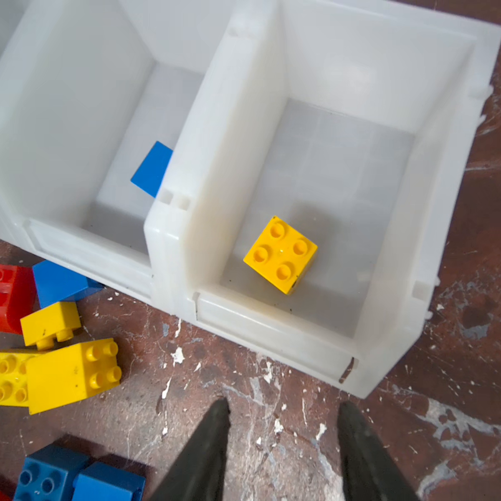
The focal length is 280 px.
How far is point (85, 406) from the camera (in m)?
0.204
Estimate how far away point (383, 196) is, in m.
0.203
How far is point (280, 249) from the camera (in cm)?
16.3
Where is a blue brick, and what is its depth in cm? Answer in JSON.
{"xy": [104, 482], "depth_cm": 17.9}
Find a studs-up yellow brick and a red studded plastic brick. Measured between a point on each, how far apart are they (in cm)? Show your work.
Studs-up yellow brick: pixel (279, 256), depth ≈ 16.3 cm
Red studded plastic brick: pixel (1, 298), depth ≈ 20.2 cm
Offset across the image ≈ 20.1 cm
Depth offset = 20.2 − 16.3 = 3.9 cm
Distance = √(offset across the image² + depth offset²) = √(20.1² + 3.9²) = 20.5 cm
